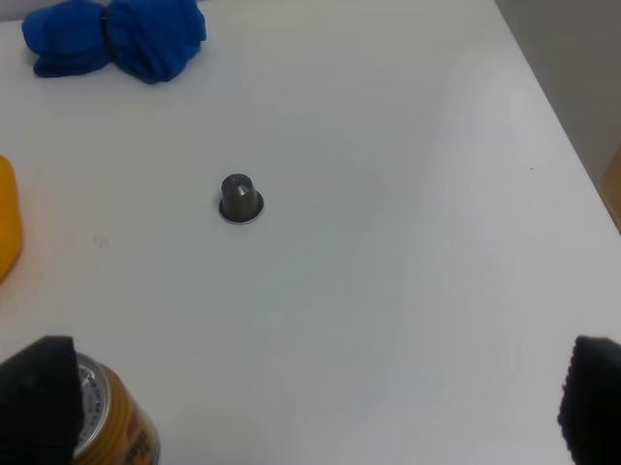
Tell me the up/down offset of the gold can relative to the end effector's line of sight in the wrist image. 5.1 inches down.
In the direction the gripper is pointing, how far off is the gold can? Still 5.3 inches.
